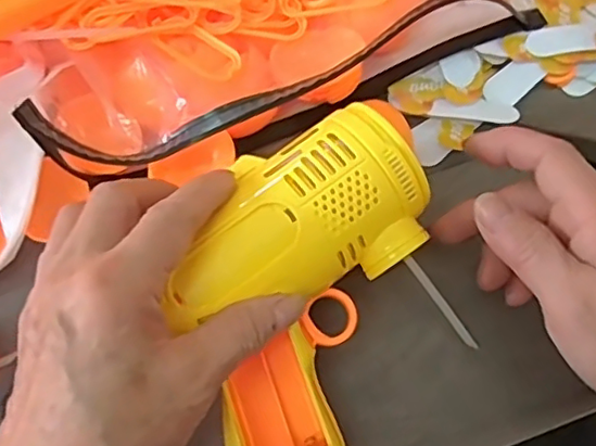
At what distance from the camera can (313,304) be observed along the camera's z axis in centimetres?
28.1

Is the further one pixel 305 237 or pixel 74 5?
pixel 74 5

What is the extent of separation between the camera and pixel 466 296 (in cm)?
30.1

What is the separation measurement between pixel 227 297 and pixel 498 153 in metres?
0.128

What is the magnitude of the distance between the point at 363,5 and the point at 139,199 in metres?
0.155

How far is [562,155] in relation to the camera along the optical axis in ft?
0.831

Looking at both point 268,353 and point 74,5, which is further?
point 74,5

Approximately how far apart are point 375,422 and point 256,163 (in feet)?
0.417

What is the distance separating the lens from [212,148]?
0.315 metres

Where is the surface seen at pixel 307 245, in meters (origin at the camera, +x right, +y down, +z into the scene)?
(0.004, 0.009, 0.252)

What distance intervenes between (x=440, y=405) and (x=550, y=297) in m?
0.079

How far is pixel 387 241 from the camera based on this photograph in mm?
270

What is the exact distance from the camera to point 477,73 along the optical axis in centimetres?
34.1

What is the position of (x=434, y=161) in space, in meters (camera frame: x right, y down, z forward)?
(0.071, -0.032, 0.330)

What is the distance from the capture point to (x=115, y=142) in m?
0.298

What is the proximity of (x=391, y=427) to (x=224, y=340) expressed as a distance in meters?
0.104

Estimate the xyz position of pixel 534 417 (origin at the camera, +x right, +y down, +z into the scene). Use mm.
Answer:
(103, 85, 280)

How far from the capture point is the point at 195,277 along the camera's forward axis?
24.5 centimetres

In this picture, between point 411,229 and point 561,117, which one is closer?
point 411,229

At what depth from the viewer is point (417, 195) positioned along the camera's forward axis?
10.43 inches

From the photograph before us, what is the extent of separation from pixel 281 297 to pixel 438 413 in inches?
3.88

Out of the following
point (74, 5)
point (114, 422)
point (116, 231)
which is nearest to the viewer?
point (114, 422)

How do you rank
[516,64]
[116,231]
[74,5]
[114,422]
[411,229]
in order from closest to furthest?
1. [114,422]
2. [116,231]
3. [411,229]
4. [74,5]
5. [516,64]
